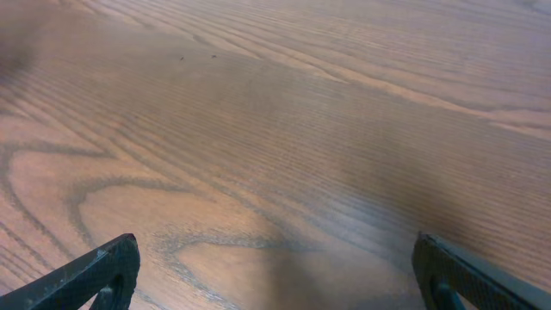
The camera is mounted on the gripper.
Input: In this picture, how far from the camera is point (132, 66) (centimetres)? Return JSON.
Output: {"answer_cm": 32.4}
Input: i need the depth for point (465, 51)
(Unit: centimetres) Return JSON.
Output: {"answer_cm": 33.0}
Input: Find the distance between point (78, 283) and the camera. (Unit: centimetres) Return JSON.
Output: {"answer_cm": 6.7}
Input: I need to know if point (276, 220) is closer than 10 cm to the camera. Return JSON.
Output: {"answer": false}
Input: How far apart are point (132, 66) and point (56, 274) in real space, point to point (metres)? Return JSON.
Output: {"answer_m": 0.310}
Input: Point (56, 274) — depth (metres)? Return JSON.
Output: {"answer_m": 0.066}
